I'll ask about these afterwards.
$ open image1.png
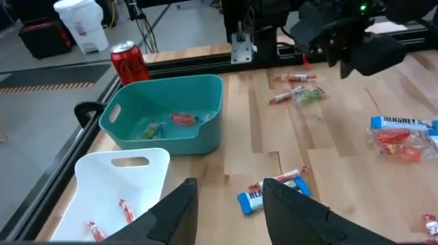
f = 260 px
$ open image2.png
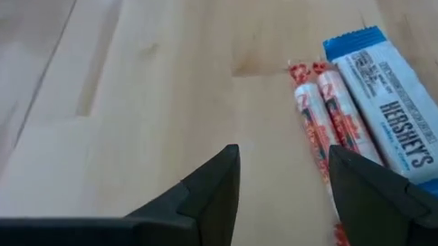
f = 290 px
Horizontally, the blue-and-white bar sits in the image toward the right.
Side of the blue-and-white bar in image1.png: right.
